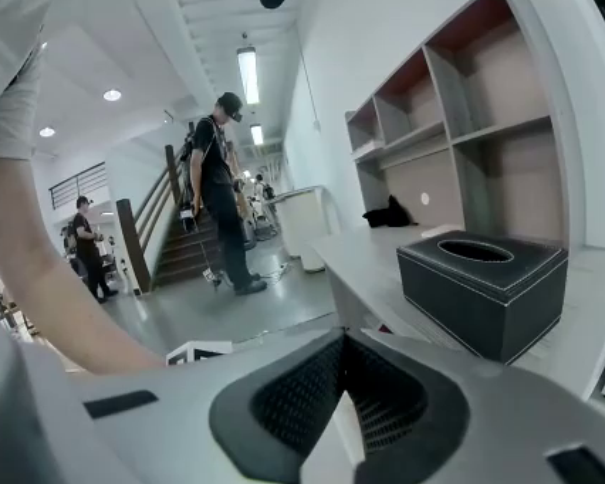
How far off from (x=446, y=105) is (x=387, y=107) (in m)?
0.331

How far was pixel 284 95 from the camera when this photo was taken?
324.2cm

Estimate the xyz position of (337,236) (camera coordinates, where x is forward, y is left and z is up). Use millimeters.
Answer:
(1045, -170, 28)

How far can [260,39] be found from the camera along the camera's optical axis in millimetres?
1931

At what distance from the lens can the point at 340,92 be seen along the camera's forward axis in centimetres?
124.9

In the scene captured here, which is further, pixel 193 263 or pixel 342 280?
pixel 193 263

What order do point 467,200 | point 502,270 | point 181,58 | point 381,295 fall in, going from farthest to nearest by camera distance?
1. point 181,58
2. point 467,200
3. point 381,295
4. point 502,270

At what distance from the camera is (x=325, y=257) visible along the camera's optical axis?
0.732m

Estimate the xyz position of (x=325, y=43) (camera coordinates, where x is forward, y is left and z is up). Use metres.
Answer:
(1.200, -0.101, 1.445)

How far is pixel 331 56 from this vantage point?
46.86 inches

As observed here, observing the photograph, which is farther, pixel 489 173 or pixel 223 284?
pixel 223 284

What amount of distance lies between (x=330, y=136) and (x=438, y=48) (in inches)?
54.63

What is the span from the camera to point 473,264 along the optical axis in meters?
0.183

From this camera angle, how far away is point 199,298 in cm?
218.9

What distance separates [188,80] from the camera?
217.3 centimetres

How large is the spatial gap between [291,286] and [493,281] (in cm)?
180.2

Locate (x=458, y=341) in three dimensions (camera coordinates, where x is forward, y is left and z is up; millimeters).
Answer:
(203, -180, -125)

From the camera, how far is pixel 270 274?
2.333 meters

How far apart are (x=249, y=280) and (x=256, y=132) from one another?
10.549 ft

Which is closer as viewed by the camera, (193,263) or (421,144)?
(421,144)

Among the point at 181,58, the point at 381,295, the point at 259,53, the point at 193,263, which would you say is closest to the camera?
the point at 381,295

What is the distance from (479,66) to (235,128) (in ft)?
14.817

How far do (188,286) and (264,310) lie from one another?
1.649m
